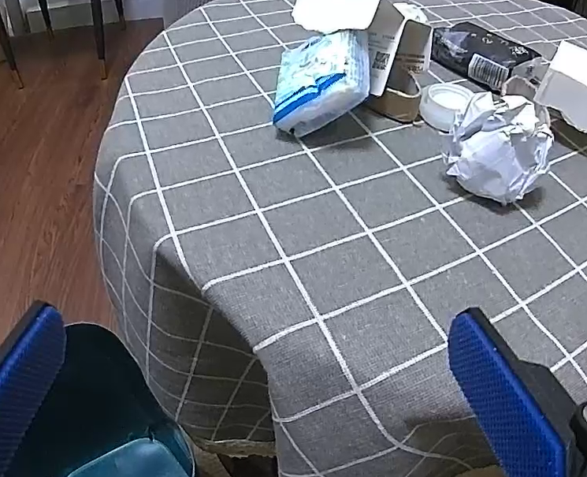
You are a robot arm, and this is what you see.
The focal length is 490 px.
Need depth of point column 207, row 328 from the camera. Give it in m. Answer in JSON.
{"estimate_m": 0.238}

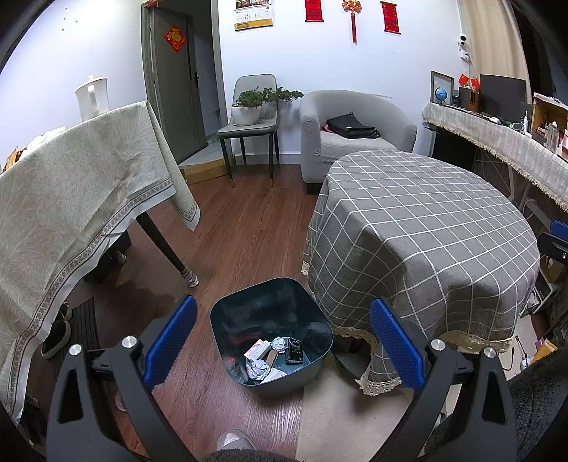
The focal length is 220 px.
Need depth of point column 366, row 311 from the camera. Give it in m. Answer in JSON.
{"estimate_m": 0.355}

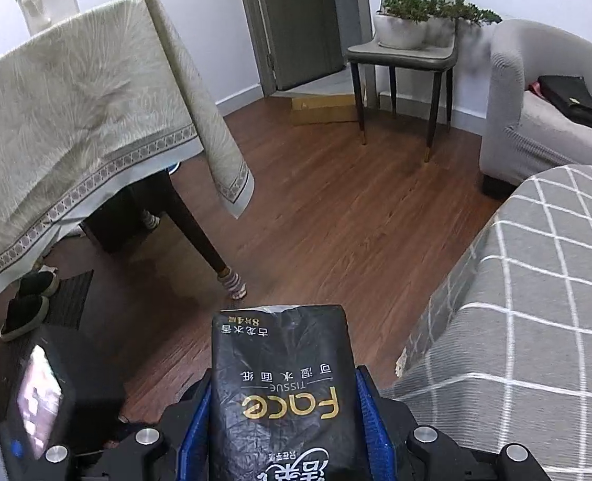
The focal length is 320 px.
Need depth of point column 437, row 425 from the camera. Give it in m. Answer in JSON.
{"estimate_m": 0.103}

